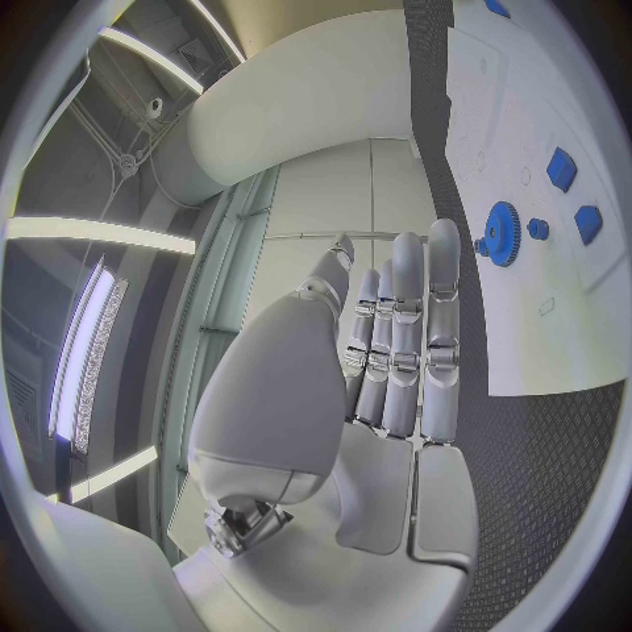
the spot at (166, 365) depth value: 125.9 centimetres
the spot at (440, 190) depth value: 29.4 centimetres
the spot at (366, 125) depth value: 95.9 centimetres
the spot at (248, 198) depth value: 223.4 centimetres
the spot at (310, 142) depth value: 113.2 centimetres
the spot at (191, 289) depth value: 165.9 centimetres
